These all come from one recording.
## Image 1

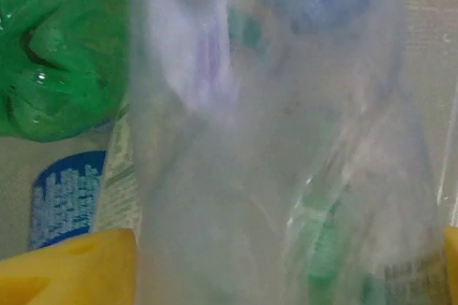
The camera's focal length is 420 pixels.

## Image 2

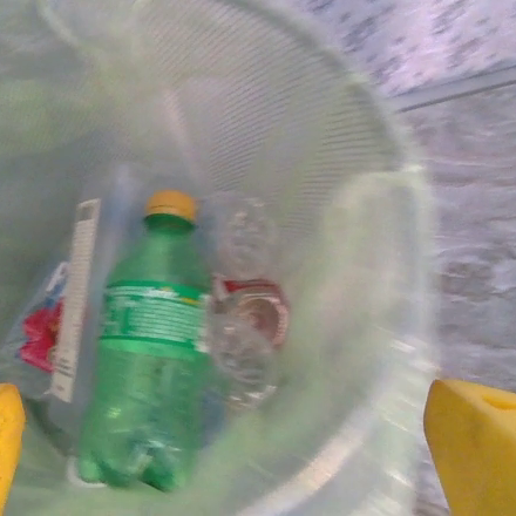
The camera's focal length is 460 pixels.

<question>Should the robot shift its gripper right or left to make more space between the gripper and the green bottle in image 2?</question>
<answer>right</answer>
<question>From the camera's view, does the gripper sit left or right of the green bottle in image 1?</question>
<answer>right</answer>
